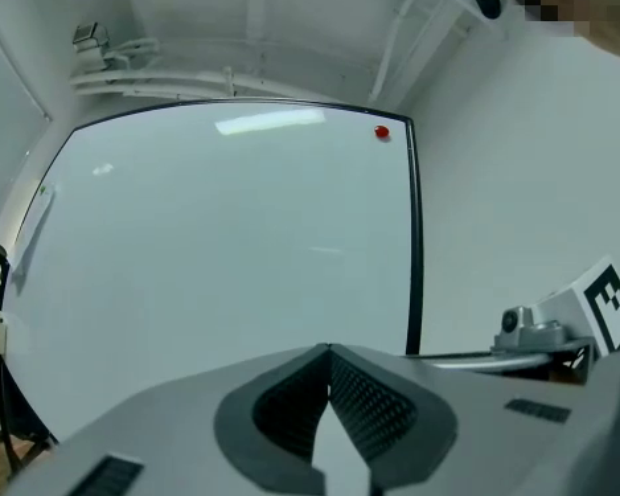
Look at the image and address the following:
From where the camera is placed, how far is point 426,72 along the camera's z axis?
1.346 metres

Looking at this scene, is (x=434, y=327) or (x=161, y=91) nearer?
(x=434, y=327)

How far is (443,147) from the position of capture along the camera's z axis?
1.206m

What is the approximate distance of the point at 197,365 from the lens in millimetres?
238

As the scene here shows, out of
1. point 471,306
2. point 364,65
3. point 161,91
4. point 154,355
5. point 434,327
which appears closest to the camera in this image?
point 154,355

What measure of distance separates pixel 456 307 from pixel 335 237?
1020 mm

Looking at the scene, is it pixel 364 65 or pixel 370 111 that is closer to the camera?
pixel 370 111

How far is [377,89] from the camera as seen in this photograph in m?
1.273

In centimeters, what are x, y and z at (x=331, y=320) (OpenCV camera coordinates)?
(2.7, 9.5, 25.0)

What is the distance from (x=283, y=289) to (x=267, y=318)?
1.73 inches

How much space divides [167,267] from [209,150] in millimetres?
231

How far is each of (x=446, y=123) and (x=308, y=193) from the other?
162.8 centimetres

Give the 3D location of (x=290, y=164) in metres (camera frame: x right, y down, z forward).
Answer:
(-0.035, -0.141, 0.324)

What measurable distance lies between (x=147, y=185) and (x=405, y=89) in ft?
6.940

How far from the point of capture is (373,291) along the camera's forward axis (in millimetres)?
256

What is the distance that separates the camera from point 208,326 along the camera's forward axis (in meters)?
0.254

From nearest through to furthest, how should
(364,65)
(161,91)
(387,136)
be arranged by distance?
(387,136) < (161,91) < (364,65)

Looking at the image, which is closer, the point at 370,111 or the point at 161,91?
the point at 370,111

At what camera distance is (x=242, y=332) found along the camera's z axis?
0.251 metres

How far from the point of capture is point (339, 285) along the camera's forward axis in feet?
0.860

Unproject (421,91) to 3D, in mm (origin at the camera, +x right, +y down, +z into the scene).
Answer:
(1105, -1595, 1532)

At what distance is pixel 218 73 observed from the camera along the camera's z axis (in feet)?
3.914

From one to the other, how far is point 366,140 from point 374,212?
0.500 ft
